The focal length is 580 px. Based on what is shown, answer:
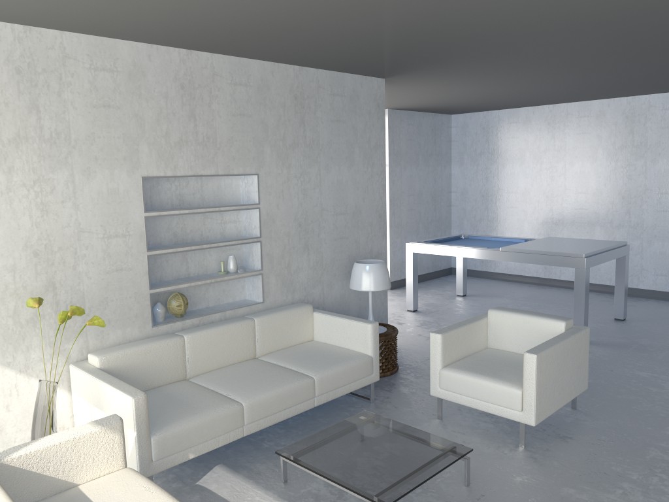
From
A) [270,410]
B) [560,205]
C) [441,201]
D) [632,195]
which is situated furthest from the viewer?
[441,201]

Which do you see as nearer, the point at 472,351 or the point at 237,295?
the point at 472,351

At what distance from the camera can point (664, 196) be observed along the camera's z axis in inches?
276

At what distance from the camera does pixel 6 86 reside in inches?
122

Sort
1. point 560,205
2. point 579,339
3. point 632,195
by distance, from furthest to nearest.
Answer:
point 560,205 > point 632,195 > point 579,339

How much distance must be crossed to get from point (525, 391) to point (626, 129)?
5.12 metres

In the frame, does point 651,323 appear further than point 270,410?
Yes

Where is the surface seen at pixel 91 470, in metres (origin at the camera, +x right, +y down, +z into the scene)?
(-1.06, 0.96, 2.53)

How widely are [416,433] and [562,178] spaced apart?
564cm

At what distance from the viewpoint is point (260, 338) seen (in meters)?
4.17

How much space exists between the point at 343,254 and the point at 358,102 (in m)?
1.33

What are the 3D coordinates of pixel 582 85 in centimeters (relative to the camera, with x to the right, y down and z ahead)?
(258, -173, 604)

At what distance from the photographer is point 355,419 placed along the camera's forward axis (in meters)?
3.49

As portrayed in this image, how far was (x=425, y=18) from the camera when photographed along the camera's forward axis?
3.21 metres

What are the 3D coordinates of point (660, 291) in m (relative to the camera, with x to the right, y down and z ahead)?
(4.03, 0.50, 7.15)

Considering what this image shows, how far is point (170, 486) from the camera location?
3149 mm

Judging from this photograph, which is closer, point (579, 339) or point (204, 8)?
point (204, 8)

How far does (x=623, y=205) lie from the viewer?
7343mm

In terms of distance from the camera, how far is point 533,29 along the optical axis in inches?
139

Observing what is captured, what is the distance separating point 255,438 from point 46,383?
4.37 feet

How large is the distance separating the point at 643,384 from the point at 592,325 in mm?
1701

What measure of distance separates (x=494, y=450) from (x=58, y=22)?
3.45 metres

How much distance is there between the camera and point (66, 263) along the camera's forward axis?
133 inches
